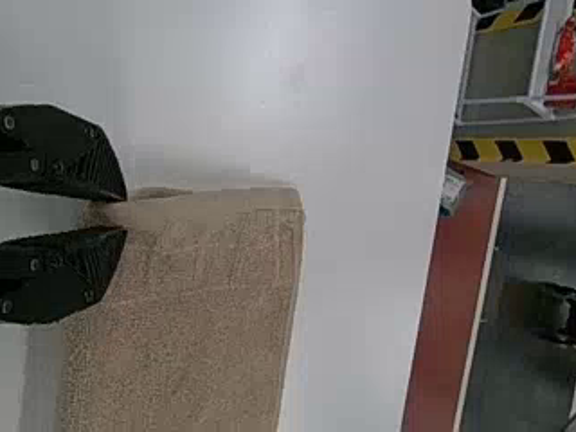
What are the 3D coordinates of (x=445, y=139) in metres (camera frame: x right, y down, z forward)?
(0.168, -0.083, 0.432)

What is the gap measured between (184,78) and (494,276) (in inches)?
125.44

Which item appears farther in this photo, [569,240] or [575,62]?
[569,240]

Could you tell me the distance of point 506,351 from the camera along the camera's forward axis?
3417 mm

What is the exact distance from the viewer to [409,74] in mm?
372

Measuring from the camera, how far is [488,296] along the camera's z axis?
9.688ft

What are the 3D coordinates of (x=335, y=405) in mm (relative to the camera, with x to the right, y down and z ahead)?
(45, 182, 376)

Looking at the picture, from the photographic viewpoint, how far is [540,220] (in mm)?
3490

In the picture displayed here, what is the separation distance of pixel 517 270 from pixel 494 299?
17.71 inches

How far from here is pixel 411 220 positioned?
41.2 cm

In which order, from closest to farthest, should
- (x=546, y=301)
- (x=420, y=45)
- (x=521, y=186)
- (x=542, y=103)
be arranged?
(x=420, y=45) → (x=542, y=103) → (x=521, y=186) → (x=546, y=301)

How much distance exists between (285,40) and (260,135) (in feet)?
0.227

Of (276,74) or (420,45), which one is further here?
(420,45)

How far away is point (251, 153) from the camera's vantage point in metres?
0.266

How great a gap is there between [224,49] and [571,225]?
4918 millimetres

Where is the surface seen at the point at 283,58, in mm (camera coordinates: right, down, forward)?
(-4, -110, 271)

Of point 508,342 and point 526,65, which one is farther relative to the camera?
point 508,342

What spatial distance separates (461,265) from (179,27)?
2667mm

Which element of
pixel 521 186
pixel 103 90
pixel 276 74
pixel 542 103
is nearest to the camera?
pixel 103 90

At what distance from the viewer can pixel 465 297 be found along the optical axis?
8.857ft

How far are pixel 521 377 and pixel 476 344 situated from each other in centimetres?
131.9

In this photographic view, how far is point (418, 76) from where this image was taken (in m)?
0.381

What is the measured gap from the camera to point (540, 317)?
393.5cm
